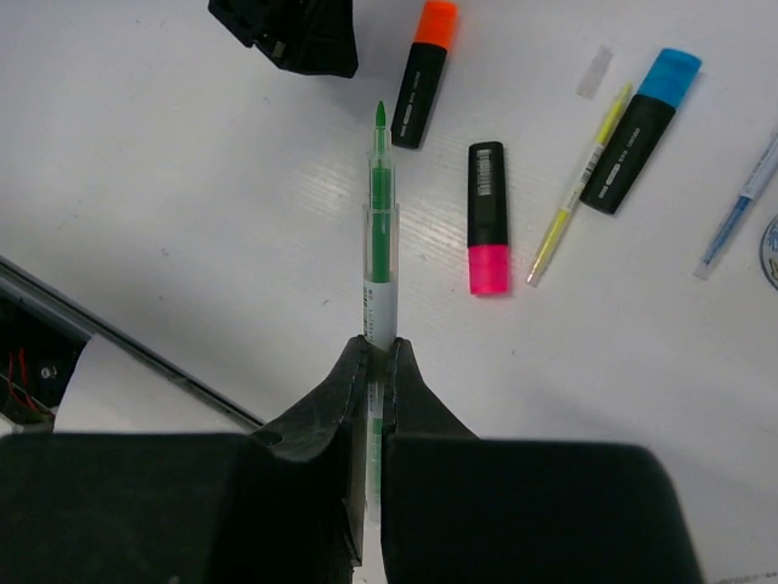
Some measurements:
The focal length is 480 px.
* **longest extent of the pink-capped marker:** 10.5 cm
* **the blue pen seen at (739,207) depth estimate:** 28.6 cm
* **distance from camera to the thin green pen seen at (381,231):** 12.5 cm
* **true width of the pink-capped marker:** 2.7 cm
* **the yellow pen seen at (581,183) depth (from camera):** 31.3 cm
